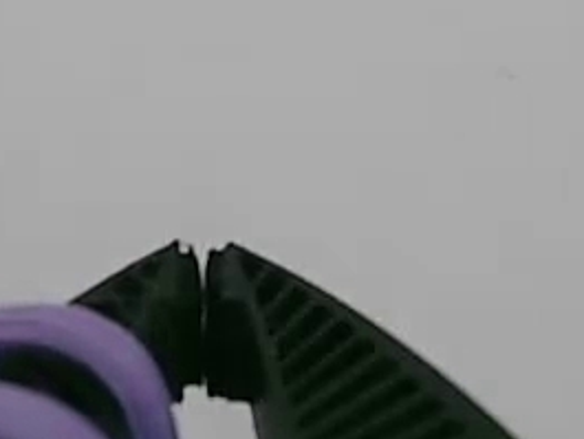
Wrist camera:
- camera range to the spot at pixel (463, 56) (inches): 14
- the spot at pixel (113, 226) depth (inches): 15
- the spot at pixel (391, 49) z-depth (inches): 14
